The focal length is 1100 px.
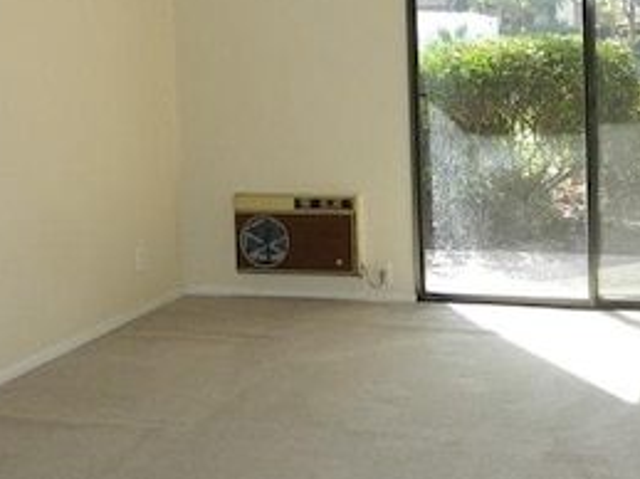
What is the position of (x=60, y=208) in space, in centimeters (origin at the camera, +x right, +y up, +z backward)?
(-108, 14, -491)

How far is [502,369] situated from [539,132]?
1231 millimetres

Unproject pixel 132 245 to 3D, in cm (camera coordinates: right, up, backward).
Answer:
(-86, -2, -543)

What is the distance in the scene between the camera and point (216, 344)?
4.98 metres

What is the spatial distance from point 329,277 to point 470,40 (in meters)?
1.38

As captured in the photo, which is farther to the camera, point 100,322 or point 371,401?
point 100,322

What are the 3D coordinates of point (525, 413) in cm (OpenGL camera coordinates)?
(72, -61, -391)

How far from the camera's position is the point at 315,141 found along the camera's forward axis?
5458mm

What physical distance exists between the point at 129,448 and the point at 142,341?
124 cm

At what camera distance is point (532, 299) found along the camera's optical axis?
5.23 m

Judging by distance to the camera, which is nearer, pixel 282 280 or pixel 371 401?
pixel 371 401

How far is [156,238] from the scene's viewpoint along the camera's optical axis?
18.4 ft

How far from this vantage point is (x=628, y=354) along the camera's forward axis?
14.5 feet

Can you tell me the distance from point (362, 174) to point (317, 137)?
0.94 feet

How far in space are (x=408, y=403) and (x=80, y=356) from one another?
5.09 ft

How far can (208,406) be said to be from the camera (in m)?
4.22

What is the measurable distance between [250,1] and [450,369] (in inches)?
84.2

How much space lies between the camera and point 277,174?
5.56m

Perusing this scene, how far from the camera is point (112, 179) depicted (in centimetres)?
525

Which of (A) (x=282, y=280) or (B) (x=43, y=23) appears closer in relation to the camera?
(B) (x=43, y=23)

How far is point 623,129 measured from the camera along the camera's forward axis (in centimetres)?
487
